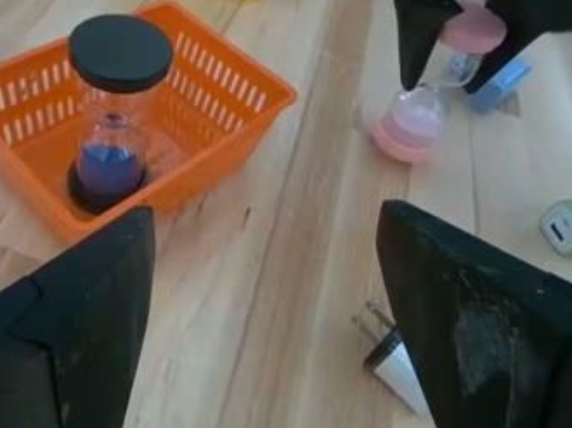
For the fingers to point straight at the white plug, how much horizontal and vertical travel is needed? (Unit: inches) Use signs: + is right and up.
[+2.5, -5.1]
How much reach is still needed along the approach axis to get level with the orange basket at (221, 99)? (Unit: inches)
9.6
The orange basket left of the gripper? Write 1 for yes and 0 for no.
1
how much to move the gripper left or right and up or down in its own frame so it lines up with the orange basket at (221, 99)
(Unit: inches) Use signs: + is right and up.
[-0.5, -1.8]
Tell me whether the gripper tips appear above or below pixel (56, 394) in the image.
above
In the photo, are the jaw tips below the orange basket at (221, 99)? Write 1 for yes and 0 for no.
1
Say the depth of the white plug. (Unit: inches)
10.1
